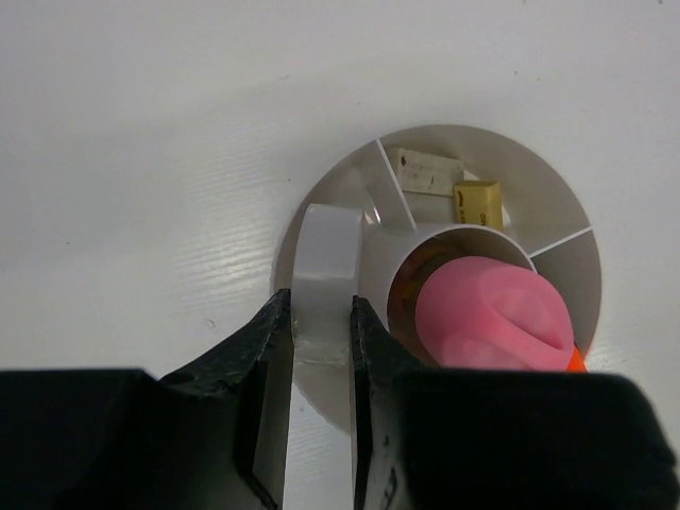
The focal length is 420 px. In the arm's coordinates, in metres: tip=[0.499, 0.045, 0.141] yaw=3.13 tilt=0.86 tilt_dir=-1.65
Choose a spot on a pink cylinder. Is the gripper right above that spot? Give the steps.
Pink cylinder: pixel (489, 313)
Going straight down, the gripper lands at: (323, 305)
Gap right in the image ≈ 0.047 m
Gap up in the image ≈ 0.002 m
Image right, in the arm's axes = (cos(yaw), sin(yaw)) = (cos(3.13), sin(3.13)) = (-1.000, 0.012)
Image up, in the arm's axes = (-sin(yaw), cos(yaw)) = (-0.012, -1.000)
Move = gap right × image right + gap up × image up = 0.047 × (-1.000, 0.012) + 0.002 × (-0.012, -1.000) = (-0.047, -0.001) m
New position = tip + move = (0.499, 0.045) + (-0.047, -0.001) = (0.452, 0.044) m
Distance to move = √((-0.047)² + (-0.001)²) = 0.047 m
Lined up (within 0.02 m)? 0.047 ≥ 0.02, so no
